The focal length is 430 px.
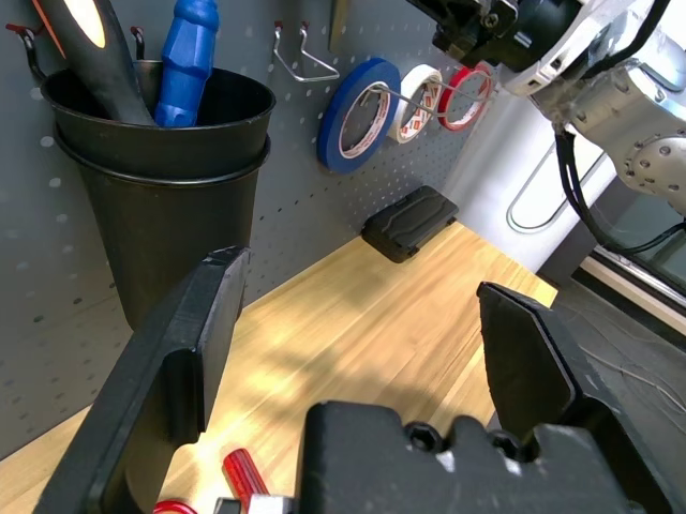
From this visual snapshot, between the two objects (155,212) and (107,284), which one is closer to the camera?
(155,212)

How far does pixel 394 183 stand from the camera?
24.82 inches

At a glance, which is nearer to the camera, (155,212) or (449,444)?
(449,444)

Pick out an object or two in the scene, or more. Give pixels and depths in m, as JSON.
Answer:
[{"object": "blue tape roll", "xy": [353, 112], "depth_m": 0.401}]

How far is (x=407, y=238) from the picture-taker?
0.643m

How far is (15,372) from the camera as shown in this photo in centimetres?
26.8

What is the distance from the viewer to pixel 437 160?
2.403ft

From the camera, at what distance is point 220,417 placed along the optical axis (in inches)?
16.15

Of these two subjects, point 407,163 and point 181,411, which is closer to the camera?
point 181,411

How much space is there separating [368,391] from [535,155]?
2.320 ft

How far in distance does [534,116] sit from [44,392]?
927 mm

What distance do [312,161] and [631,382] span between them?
1.576 meters

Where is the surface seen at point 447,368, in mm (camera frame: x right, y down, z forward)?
(134, 134, 518)

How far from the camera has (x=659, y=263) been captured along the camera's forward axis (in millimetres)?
1704

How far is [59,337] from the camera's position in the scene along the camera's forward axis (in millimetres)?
281

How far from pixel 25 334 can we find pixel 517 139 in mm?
937

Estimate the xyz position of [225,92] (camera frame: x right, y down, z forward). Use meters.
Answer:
(-0.053, -0.079, 0.200)

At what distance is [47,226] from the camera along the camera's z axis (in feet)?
0.754
